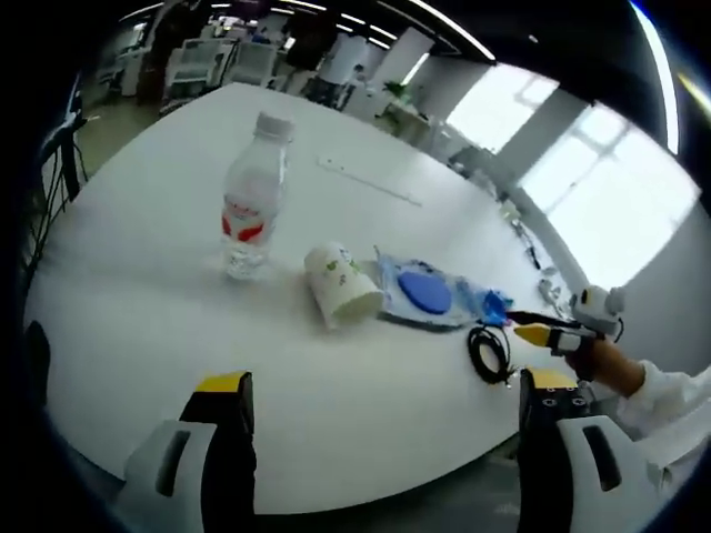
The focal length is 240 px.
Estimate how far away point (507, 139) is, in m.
2.569
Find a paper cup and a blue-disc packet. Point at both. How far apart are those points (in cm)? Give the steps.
Paper cup: at (340, 284), depth: about 22.3 cm
Blue-disc packet: at (423, 295), depth: about 35.6 cm
Difference across the image: about 10.8 cm
Depth difference = 35.6 - 22.3 = 13.3 cm
Distance = sqrt(difference across the image^2 + depth difference^2) = sqrt(10.8^2 + 13.3^2) = 17.1 cm
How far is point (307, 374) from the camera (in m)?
0.210
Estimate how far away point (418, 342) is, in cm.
31.2
